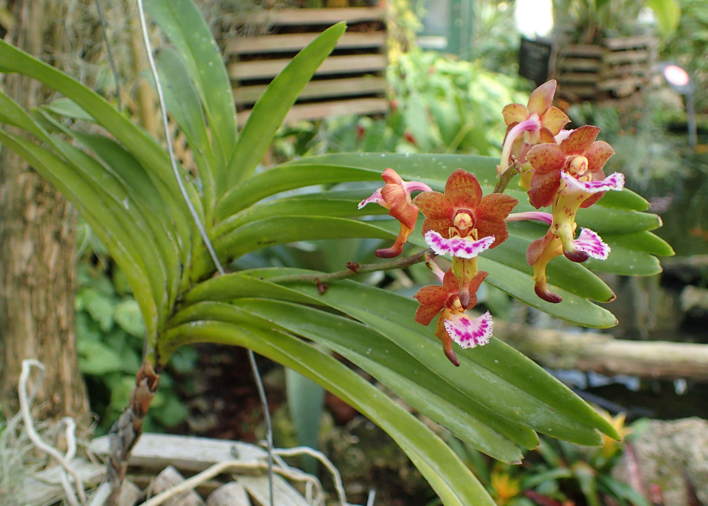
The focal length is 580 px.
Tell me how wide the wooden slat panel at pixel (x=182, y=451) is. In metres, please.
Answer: It measures about 0.028 metres.
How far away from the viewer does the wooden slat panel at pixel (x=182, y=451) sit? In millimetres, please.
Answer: Estimated at 510 millimetres.
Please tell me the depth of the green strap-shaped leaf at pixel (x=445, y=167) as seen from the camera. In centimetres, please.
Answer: Roughly 36.7 centimetres from the viewpoint.
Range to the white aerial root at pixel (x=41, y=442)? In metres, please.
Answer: It's about 0.439 metres away.
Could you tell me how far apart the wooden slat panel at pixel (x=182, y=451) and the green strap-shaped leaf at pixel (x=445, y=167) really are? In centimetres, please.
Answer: It comes to 33.9 centimetres.
